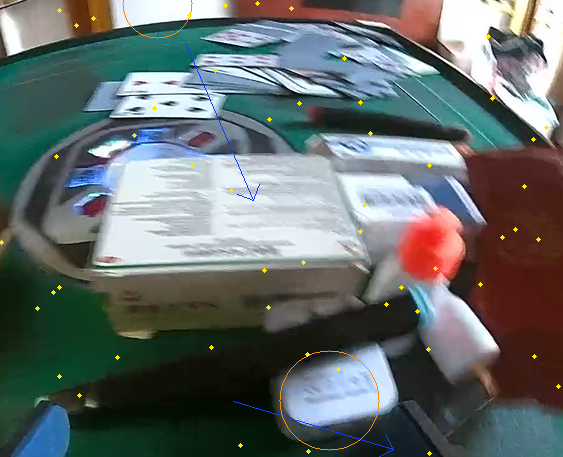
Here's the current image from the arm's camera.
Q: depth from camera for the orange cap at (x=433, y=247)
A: Approximately 4.8 inches.
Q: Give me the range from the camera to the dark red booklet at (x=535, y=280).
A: Approximately 6.3 inches.
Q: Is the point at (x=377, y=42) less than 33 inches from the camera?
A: Yes.
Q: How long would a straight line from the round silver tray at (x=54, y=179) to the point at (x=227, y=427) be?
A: Approximately 8.1 inches.
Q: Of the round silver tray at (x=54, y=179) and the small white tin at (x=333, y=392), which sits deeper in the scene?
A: The round silver tray.
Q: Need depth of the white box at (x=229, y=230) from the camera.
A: Approximately 5.8 inches.
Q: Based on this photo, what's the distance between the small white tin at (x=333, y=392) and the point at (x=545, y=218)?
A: Approximately 6.0 inches.
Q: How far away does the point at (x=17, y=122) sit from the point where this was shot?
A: Approximately 11.9 inches.
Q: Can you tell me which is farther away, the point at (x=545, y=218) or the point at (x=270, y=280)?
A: The point at (x=545, y=218).
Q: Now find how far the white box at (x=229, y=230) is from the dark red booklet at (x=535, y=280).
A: Approximately 5.9 inches.
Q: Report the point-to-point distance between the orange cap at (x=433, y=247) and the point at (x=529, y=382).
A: Approximately 3.3 inches.
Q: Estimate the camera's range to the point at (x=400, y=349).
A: Approximately 6.4 inches.
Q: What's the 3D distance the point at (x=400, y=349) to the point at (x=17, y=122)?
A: Approximately 14.8 inches.
